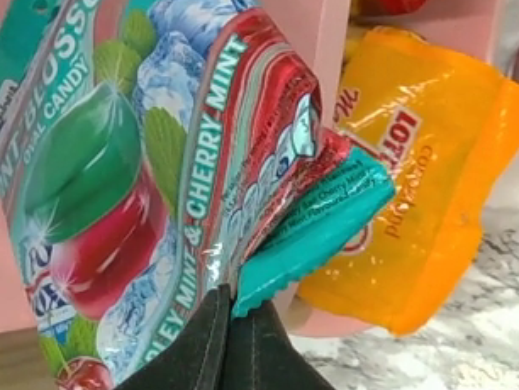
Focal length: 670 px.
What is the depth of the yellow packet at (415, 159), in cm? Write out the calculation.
Actual size ≈ 12.4 cm
Edge pixels: (352, 316), (459, 53)
Apparent size = √((459 - 352)² + (316 - 53)²) = 284 px
Depth = focal length × actual size / apparent size = 670 × 12.4 / 284 = 29.3 cm
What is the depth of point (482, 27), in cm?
32.4
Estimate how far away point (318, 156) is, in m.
0.13
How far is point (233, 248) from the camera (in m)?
0.14
